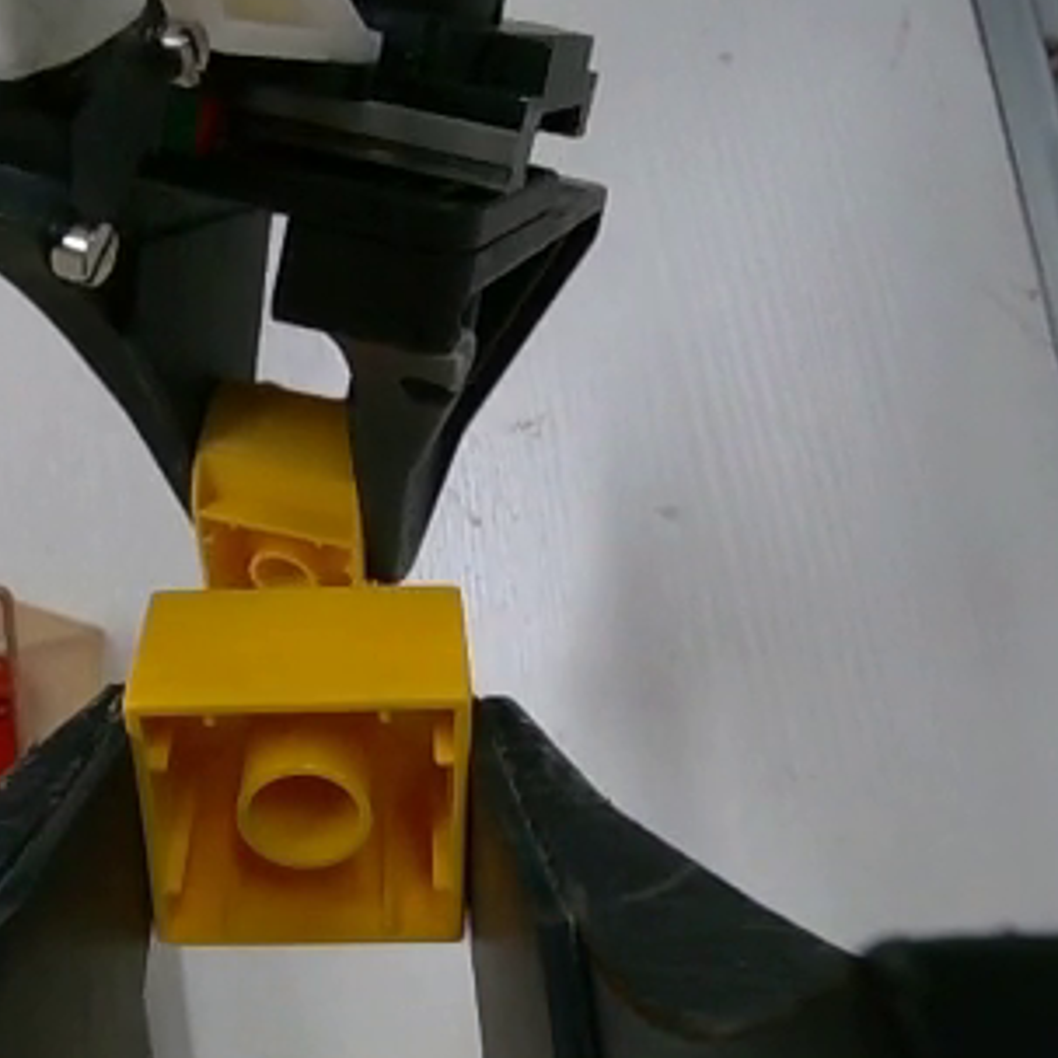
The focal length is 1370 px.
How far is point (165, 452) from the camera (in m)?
0.242
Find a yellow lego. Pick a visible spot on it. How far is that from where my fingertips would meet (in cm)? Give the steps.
Where the fingertips would meet: at (305, 720), depth ≈ 14.9 cm
Yellow lego: at (298, 717), depth ≈ 13.0 cm
Ahead = object depth - fingertip depth = 13.0 - 14.9 = -1.9 cm
Right of the fingertips ≈ 0.0 cm
Down from the fingertips ≈ -0.2 cm
Distance = √(ahead² + right² + down²) = √((-1.9)² + 0.0² + (-0.2)²) = 1.9 cm
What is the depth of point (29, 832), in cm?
10.2
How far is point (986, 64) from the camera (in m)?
0.410
